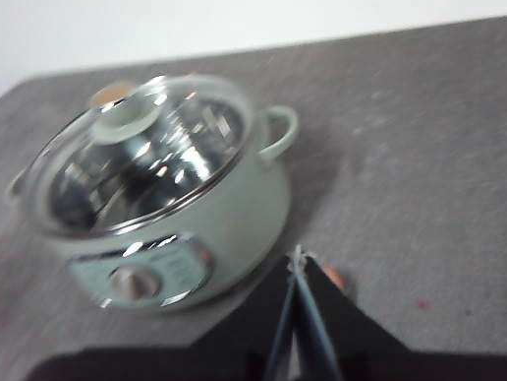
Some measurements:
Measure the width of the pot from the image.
22.5 centimetres.
